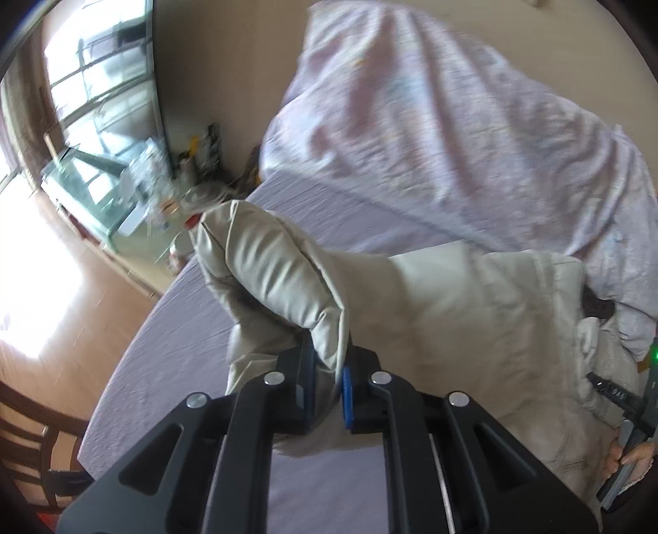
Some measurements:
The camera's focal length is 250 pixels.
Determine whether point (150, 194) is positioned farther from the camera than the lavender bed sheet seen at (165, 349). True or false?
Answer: True
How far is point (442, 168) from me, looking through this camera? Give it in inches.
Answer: About 12.4 in
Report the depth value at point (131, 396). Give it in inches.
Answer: About 6.2 in
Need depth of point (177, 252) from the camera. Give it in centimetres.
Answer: About 49.6 cm
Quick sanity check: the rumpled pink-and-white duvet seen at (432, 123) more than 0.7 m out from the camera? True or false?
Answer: False
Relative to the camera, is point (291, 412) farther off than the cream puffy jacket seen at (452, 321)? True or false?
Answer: False
